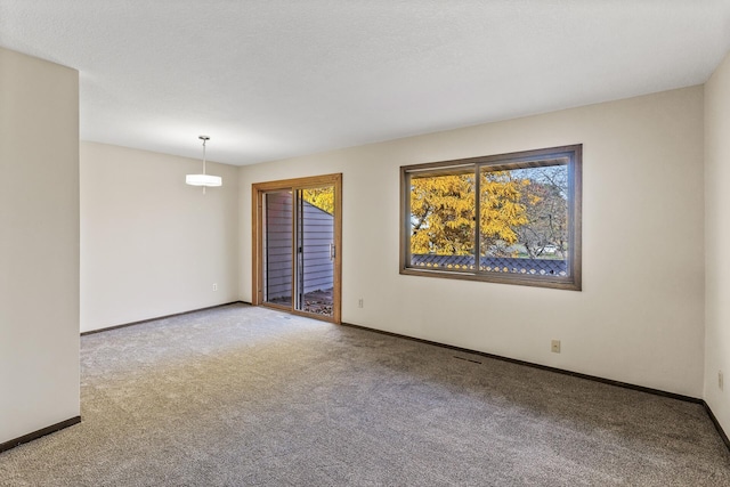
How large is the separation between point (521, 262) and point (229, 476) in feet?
10.1

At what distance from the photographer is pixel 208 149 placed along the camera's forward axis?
16.8ft

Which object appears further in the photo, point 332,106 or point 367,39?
point 332,106

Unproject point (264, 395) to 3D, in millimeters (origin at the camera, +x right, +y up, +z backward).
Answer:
(-811, -1219, -2887)

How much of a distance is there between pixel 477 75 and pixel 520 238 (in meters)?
1.75

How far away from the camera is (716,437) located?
2.31 m

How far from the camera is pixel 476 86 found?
2832 mm

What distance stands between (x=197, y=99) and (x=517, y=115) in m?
2.99

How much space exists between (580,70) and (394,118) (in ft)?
5.42

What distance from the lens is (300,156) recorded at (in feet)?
18.3

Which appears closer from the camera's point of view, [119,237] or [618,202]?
[618,202]

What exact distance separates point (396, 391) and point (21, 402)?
2.54 m

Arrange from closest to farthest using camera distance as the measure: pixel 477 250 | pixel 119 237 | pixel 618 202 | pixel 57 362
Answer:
pixel 57 362 → pixel 618 202 → pixel 477 250 → pixel 119 237

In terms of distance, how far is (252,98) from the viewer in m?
3.12

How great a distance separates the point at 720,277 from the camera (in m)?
2.43

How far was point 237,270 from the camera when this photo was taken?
6461 millimetres

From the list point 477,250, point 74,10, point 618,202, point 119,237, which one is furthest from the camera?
point 119,237

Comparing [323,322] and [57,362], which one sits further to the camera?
[323,322]

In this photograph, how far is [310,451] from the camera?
2158 mm

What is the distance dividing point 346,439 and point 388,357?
1546 mm

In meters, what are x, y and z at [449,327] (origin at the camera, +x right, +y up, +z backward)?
(0.97, -0.96, -4.09)

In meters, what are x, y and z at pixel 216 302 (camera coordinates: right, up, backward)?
(-2.53, -1.01, -6.11)

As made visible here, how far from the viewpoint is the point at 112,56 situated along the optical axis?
2.37 metres
